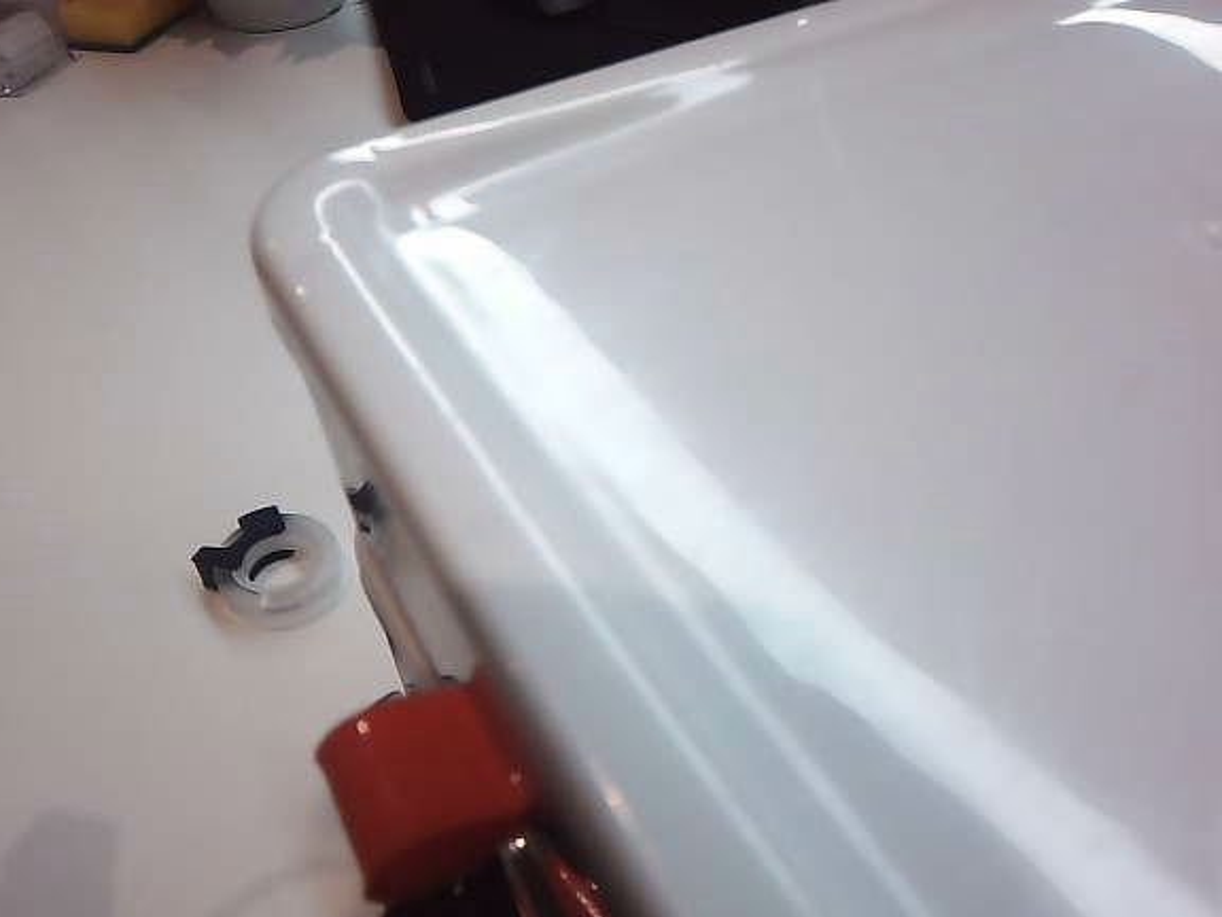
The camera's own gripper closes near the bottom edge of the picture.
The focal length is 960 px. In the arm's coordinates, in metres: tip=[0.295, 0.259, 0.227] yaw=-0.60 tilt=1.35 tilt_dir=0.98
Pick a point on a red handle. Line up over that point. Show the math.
Red handle: at (421, 792)
Going straight down, the gripper lands: below the image
Offset right in the image ~ 0.002 m
Offset up in the image ~ -0.016 m, after correcting for the viewing angle (in raw pixels, the point is above the landing spot)
Image right, in the arm's axes = (cos(yaw), sin(yaw)) = (cos(-0.60), sin(-0.60)) = (0.825, -0.565)
Image up, in the arm's axes = (-sin(yaw), cos(yaw)) = (0.565, 0.825)
Move = offset right * image right + offset up * image up = 0.002 * (0.825, -0.565) + (-0.016) * (0.565, 0.825) = (-0.007, -0.014) m
Goal = tip + move = (0.295, 0.259) + (-0.007, -0.014) = (0.288, 0.245) m
Length of the move = sqrt((-0.007)**2 + (-0.014)**2) = 0.016 m
Already lined up (within 0.02 m)? 0.016 < 0.02, so yes
